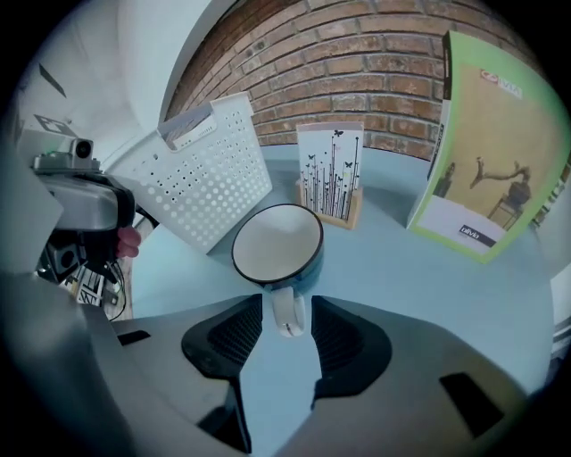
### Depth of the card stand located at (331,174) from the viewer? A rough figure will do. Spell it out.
Seventeen centimetres.

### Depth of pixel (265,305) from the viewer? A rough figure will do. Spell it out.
Sixteen centimetres.

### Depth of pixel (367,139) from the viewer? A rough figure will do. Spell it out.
Thirty-six centimetres.

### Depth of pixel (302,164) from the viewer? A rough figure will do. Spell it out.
Nineteen centimetres.

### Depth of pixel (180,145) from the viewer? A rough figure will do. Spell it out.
Fourteen centimetres.

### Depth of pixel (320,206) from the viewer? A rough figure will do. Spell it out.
Twenty-two centimetres.

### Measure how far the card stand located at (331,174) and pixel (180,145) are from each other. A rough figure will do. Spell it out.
Twenty-one centimetres.

